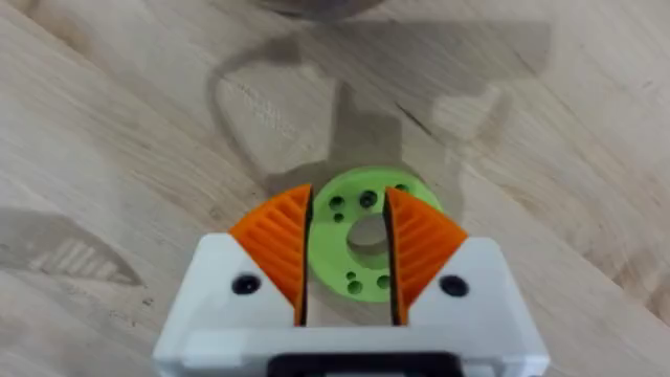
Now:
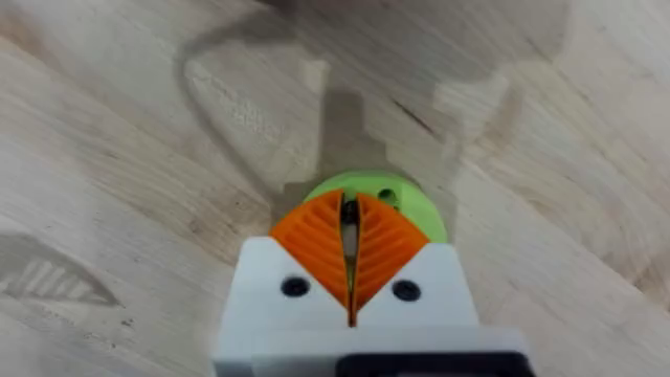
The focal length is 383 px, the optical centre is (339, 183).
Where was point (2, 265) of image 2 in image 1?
[39, 244]
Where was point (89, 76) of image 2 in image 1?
[131, 76]
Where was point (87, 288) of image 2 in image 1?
[113, 268]
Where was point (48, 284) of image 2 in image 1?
[79, 263]
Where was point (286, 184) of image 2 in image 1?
[297, 177]
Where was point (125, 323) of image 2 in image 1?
[145, 302]
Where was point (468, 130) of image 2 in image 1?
[462, 133]
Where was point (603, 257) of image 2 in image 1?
[584, 253]
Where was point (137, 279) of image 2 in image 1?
[160, 260]
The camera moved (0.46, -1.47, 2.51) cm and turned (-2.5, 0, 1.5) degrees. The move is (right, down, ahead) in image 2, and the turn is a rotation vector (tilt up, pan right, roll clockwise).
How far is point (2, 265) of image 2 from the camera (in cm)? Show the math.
Same point in image 1: (39, 244)
Lens distortion: small
Corrected for the turn = (39, 244) rotated by (2.5, 0, -1.5) degrees = (42, 235)
Shift in x = 42 - 2 = 40 px
Pixels from centre = 42 - 339 = -297 px
Depth = (focal length * move right - pixels from centre * move ahead) / shift = (383 * 0.46 - (-297) * 2.51) / 40 = (176.18 - (-745.47)) / 40 = 921.65 / 40 = 23.0 cm
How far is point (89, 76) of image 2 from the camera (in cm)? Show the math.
Same point in image 1: (131, 76)
Lens distortion: small
Corrected for the turn = (131, 76) rotated by (2.5, 0, -1.5) degrees = (125, 63)
Shift in x = 125 - 89 = 36 px
Pixels from centre = 125 - 339 = -214 px
Depth = (focal length * move right - pixels from centre * move ahead) / shift = (383 * 0.46 - (-214) * 2.51) / 36 = (176.18 - (-537.14)) / 36 = 713.32 / 36 = 19.8 cm
